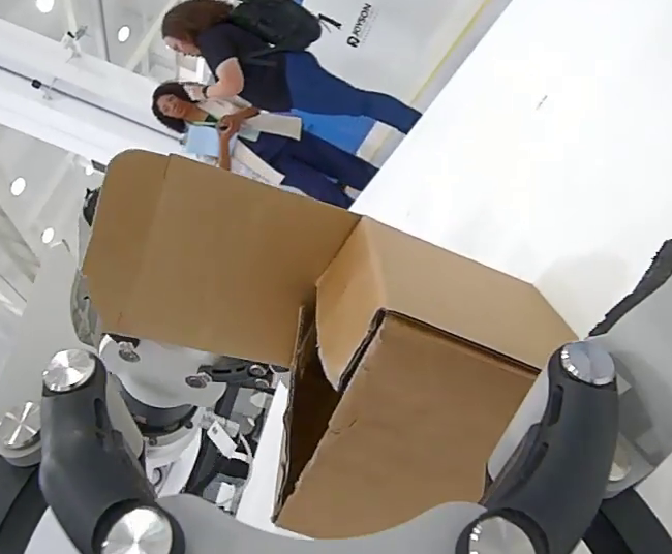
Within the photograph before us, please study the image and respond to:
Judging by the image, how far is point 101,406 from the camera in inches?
3.26

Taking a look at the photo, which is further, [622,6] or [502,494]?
[622,6]

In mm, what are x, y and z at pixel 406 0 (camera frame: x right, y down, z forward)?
(414, -1780, 3055)

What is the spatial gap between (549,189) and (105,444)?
0.21 meters

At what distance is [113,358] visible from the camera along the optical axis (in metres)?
0.27

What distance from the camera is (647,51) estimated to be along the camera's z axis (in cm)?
18.7

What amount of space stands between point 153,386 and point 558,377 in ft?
0.81

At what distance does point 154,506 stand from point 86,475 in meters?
0.01

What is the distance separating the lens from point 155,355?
270 millimetres

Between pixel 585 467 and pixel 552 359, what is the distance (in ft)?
0.06

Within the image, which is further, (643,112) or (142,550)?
(643,112)

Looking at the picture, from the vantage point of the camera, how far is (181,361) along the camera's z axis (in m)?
0.27

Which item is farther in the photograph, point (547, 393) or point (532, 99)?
point (532, 99)

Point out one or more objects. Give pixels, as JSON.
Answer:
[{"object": "carton", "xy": [417, 402]}]

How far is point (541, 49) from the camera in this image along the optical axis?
286 millimetres

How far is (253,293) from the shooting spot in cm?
20.9

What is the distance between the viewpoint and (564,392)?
0.256ft

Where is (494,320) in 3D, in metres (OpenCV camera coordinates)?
(0.045, 0.014, 0.153)
